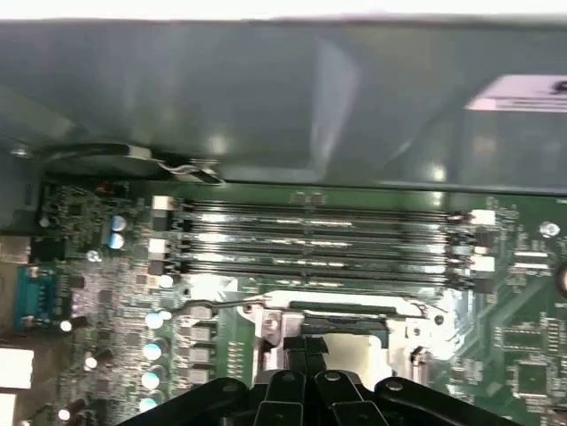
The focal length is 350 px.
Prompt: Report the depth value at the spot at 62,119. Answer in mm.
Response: That's 107 millimeters.

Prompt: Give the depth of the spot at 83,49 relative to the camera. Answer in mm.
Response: Depth: 67 millimeters.

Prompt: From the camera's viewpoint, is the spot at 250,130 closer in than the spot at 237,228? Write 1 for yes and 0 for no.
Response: 1

